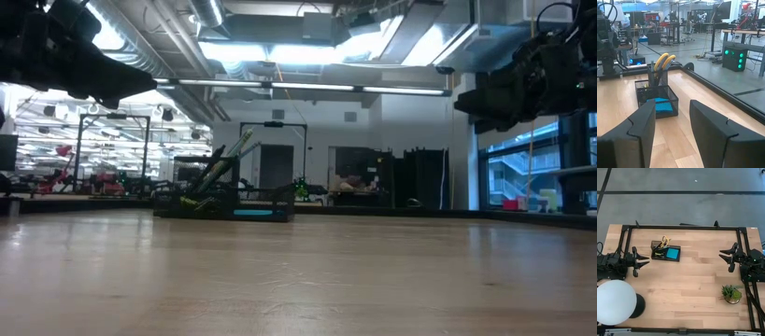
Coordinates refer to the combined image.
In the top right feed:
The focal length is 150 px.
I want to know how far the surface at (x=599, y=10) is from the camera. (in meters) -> Close to 0.536 meters.
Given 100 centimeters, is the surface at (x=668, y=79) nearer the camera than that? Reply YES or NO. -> YES
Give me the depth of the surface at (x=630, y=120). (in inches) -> Roughly 2.7 inches from the viewpoint.
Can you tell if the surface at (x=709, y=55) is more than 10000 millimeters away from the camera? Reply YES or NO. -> NO
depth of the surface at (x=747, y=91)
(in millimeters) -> Approximately 2581 millimeters.
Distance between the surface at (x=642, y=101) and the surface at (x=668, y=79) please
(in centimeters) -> My estimate is 24.9 centimeters.
